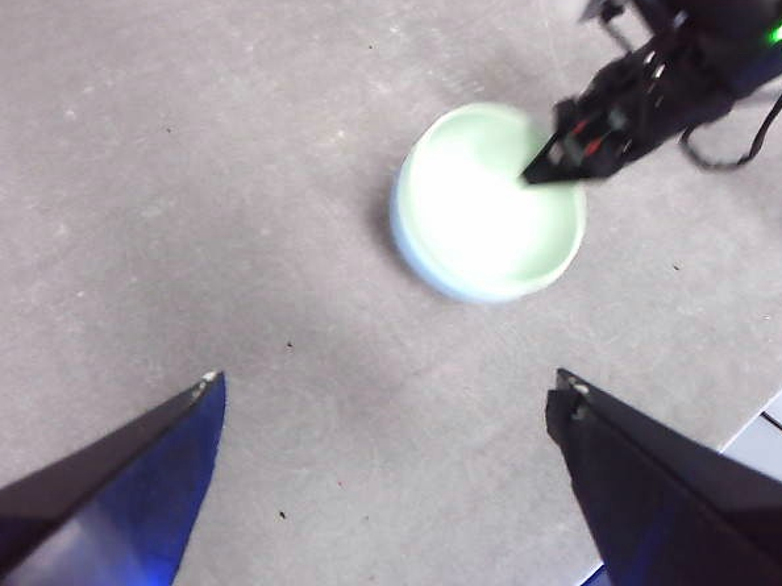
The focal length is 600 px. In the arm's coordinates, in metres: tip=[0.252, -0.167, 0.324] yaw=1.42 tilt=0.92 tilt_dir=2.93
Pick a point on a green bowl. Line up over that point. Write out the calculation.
Green bowl: at (486, 236)
Going straight down, the gripper lands at: (350, 562)
Gap right in the image ≈ 0.099 m
Gap up in the image ≈ 0.226 m
Image right, in the arm's axes = (cos(yaw), sin(yaw)) = (cos(1.42), sin(1.42)) = (0.150, 0.989)
Image up, in the arm's axes = (-sin(yaw), cos(yaw)) = (-0.989, 0.150)
Move = gap right × image right + gap up × image up = 0.099 × (0.150, 0.989) + 0.226 × (-0.989, 0.150) = (-0.209, 0.132) m
New position = tip + move = (0.252, -0.167) + (-0.209, 0.132) = (0.043, -0.035) m
Length of the move = √((-0.209)² + 0.132²) = 0.247 m
Lined up before moving (within 0.02 m)? 0.247 ≥ 0.02, so no
